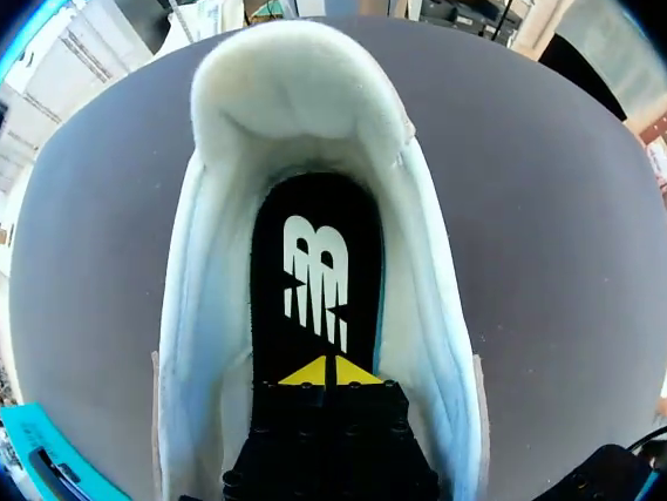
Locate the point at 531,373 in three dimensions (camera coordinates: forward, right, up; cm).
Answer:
(12.1, 14.6, -8.8)

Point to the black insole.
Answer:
(317,270)

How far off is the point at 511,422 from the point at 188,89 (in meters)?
0.432

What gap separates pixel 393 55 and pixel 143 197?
272 millimetres

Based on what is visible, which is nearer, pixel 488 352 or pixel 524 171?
pixel 488 352

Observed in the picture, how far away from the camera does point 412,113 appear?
0.553 feet

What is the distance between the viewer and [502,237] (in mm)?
144

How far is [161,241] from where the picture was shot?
0.520 ft

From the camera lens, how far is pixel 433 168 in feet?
0.515

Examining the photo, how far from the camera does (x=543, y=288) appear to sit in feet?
0.439

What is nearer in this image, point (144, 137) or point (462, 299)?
point (462, 299)

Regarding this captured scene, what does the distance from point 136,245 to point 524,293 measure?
11.90 inches

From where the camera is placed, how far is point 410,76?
0.179m

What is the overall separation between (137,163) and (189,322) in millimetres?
214

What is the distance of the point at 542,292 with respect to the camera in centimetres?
13.3

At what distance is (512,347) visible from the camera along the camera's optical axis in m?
0.127

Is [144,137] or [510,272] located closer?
[510,272]

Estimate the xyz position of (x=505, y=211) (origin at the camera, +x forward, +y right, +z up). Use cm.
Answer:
(14.7, 12.5, 3.0)
